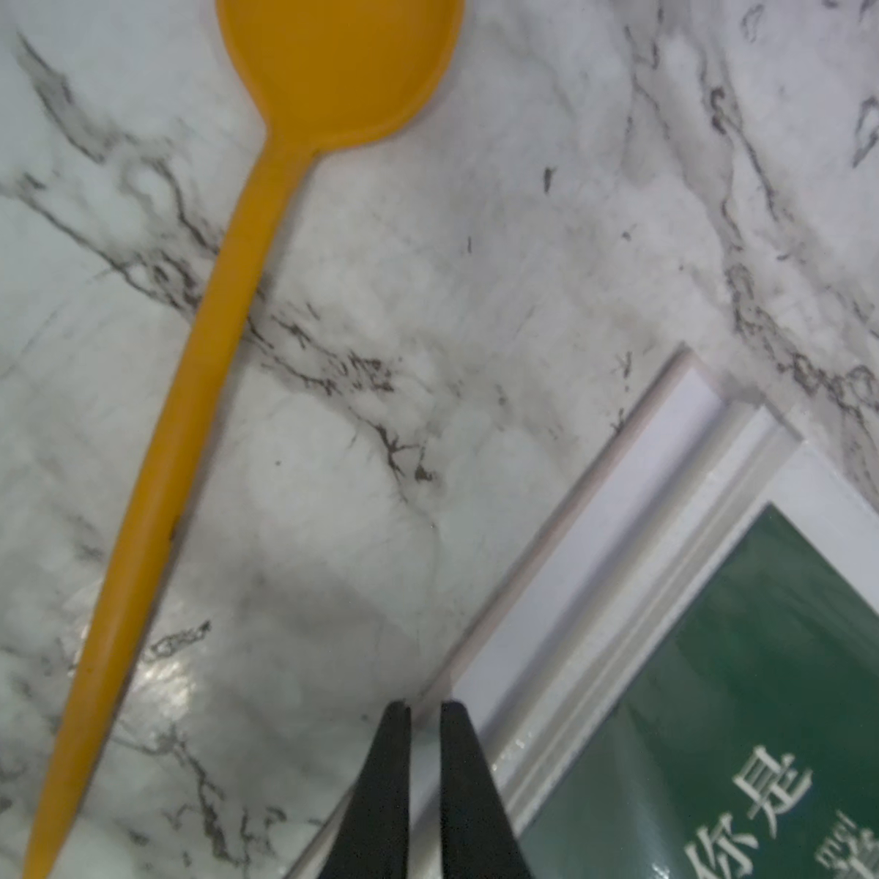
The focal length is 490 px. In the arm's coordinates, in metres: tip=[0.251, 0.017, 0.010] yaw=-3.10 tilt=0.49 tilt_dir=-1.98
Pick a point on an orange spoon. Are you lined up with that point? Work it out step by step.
Orange spoon: pixel (194, 380)
Going straight down, the gripper lands at: (416, 720)
Error right in the image ~ -0.038 m
Error up in the image ~ 0.062 m
Image right, in the arm's axes = (cos(yaw), sin(yaw)) = (cos(-3.10), sin(-3.10)) = (-0.999, -0.042)
Image up, in the arm's axes = (-sin(yaw), cos(yaw)) = (0.042, -0.999)
Move = error right * image right + error up * image up = -0.038 * (-0.999, -0.042) + 0.062 * (0.042, -0.999) = (0.041, -0.060) m
New position = tip + move = (0.251, 0.017) + (0.041, -0.060) = (0.292, -0.043) m
Length of the move = sqrt(0.041**2 + (-0.060)**2) = 0.073 m
Lined up (within 0.02 m)? 0.073 >= 0.02, so no
